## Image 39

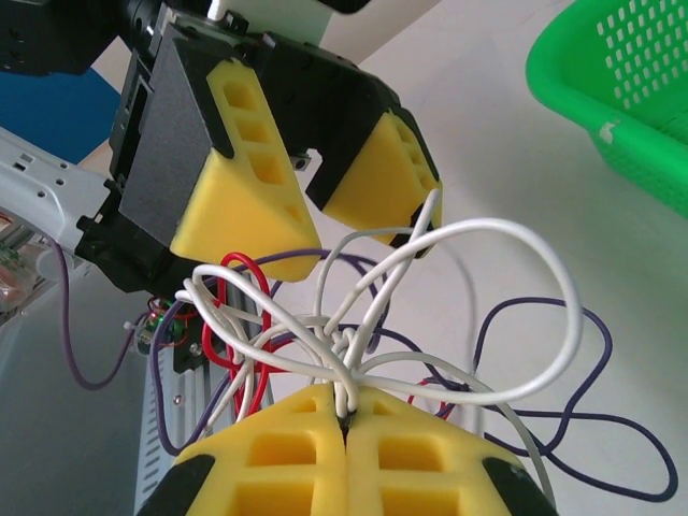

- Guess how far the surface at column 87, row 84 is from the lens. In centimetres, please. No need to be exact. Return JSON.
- {"result_cm": 59}
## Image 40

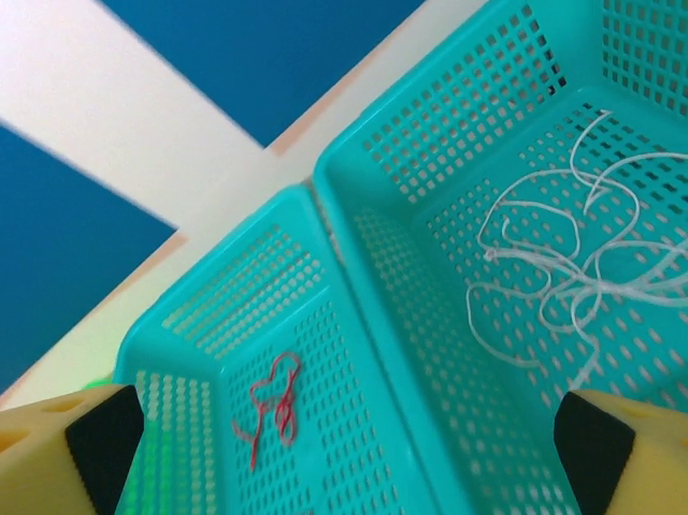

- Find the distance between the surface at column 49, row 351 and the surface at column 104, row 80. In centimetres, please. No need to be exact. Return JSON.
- {"result_cm": 34}
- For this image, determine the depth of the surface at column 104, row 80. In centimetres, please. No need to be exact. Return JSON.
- {"result_cm": 33}
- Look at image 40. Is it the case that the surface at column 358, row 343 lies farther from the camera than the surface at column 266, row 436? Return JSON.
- {"result": false}
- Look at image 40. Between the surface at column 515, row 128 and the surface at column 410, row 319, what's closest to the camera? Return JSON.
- {"result": "surface at column 410, row 319"}
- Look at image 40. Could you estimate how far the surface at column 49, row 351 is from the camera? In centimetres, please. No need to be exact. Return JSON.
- {"result_cm": 49}
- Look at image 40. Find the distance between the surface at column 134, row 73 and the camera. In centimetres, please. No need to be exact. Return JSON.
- {"result_cm": 33}
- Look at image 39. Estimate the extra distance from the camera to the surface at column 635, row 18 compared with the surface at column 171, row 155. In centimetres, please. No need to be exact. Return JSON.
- {"result_cm": 16}
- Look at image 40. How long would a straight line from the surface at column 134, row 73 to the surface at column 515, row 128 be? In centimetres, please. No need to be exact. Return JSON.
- {"result_cm": 32}
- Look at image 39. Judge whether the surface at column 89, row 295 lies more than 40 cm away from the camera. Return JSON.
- {"result": true}
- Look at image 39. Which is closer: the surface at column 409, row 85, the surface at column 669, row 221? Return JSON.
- {"result": "surface at column 669, row 221"}
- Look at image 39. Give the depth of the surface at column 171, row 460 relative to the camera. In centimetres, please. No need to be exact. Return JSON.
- {"result_cm": 37}
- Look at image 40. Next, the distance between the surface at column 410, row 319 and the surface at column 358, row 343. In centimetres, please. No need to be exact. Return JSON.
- {"result_cm": 4}
